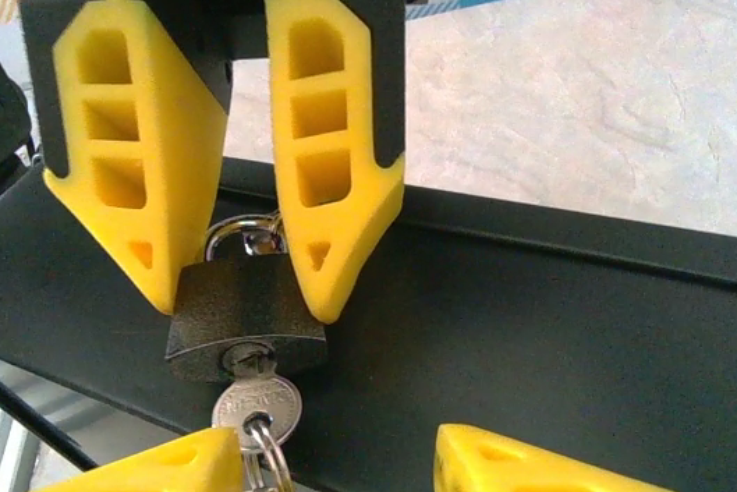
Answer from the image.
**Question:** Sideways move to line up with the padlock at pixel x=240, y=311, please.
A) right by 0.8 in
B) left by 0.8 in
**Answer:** B

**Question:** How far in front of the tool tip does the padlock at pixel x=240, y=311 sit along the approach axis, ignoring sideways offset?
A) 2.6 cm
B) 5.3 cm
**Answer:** A

